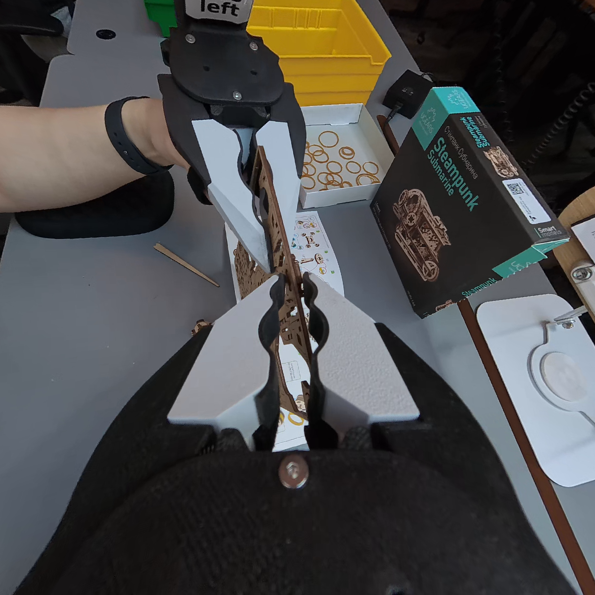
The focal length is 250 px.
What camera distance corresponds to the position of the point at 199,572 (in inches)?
1.52

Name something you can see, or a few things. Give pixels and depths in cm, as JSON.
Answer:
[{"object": "sheet", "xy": [277, 219], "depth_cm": 14.9}, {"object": "yellow bin", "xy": [322, 48], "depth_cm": 51.8}, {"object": "instruction leaflet", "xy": [317, 248], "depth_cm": 35.0}, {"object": "wooden stick", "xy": [187, 265], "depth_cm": 32.6}]

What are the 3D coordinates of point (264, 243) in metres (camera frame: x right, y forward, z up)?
(-0.021, 0.159, 0.034)

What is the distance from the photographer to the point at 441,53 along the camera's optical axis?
2.075 metres

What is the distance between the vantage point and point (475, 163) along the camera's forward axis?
0.729ft

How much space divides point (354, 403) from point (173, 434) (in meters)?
0.046

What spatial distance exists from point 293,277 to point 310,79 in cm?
41.6

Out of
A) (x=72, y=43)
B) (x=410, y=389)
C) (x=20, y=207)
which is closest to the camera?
(x=410, y=389)

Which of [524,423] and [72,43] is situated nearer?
[524,423]

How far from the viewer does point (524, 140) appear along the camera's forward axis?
175.7cm

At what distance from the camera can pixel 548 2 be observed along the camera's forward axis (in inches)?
50.90

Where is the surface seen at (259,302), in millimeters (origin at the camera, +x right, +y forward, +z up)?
(-16, 108, -2)

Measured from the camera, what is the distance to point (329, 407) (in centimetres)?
7.0

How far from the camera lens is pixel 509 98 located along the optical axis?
190.7 cm

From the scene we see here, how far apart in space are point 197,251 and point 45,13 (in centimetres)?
96.9

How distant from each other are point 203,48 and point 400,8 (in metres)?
3.467

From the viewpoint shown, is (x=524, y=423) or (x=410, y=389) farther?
(x=524, y=423)

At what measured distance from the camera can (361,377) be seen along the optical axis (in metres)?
0.074
